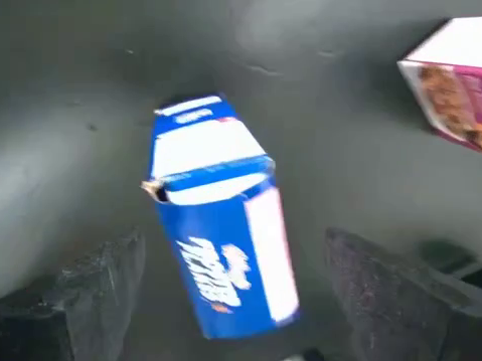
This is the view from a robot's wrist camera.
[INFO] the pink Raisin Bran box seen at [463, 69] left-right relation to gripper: right
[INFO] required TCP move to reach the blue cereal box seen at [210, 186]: left by 0.009m, up by 0.022m, back by 0.006m
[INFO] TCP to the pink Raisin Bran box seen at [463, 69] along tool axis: 0.079m
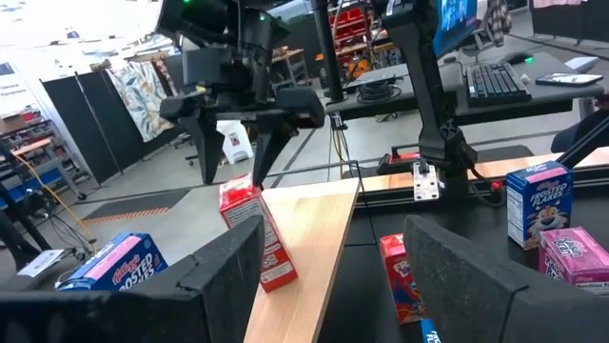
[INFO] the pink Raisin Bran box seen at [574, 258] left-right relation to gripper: right
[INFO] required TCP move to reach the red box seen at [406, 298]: right by 0.123m, down by 0.242m, forward by 0.234m
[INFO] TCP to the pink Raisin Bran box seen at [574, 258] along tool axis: 0.161m
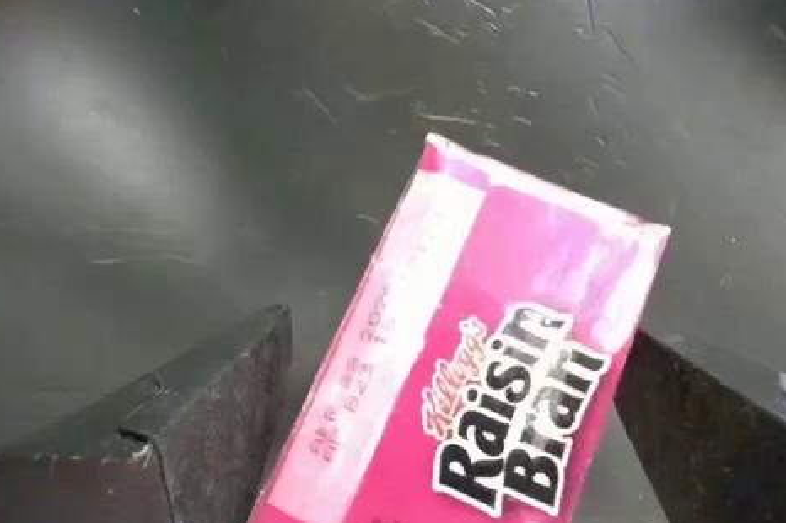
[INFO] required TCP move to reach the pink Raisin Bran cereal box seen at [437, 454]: left by 0.007m, down by 0.001m, back by 0.031m
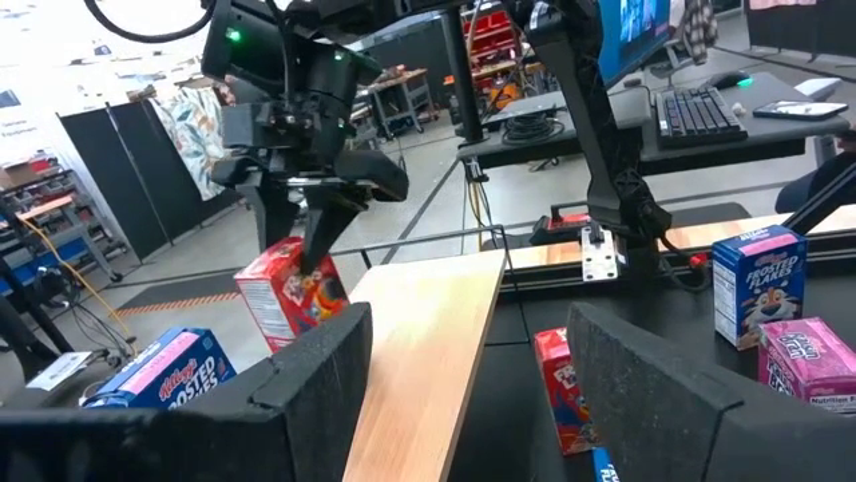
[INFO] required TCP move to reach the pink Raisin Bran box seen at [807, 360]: right by 0.256m, down by 0.126m, forward by 0.163m
